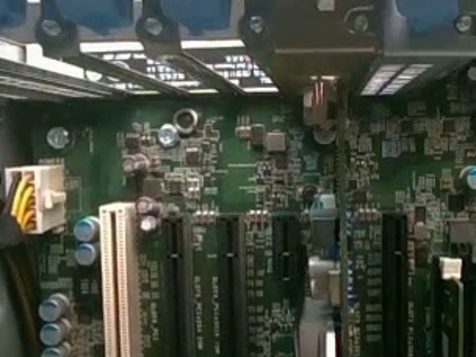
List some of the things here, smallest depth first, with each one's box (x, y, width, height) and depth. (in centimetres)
white power connector: [5, 164, 62, 71], 21.7 cm
blue capacitor: [74, 216, 26, 27], 22.7 cm
blue capacitor: [74, 243, 25, 23], 22.7 cm
blue capacitor: [39, 319, 31, 29], 22.8 cm
blue capacitor: [38, 293, 32, 30], 22.8 cm

